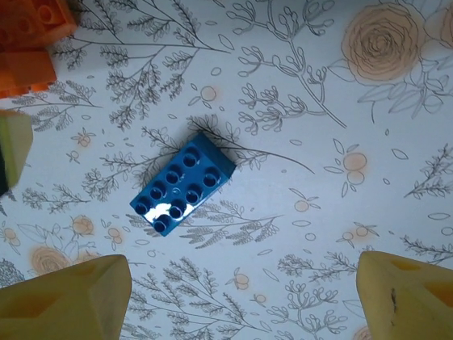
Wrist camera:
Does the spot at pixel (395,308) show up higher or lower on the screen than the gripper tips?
The spot at pixel (395,308) is lower in the picture.

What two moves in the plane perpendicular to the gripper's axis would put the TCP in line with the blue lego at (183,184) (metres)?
The gripper should go 0.034 metres to the left and 0.027 metres down.

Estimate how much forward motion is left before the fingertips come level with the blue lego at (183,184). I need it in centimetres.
About 9.1 centimetres along the axis.

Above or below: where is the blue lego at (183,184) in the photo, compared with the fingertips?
The blue lego at (183,184) appears above the fingertips in the photo.

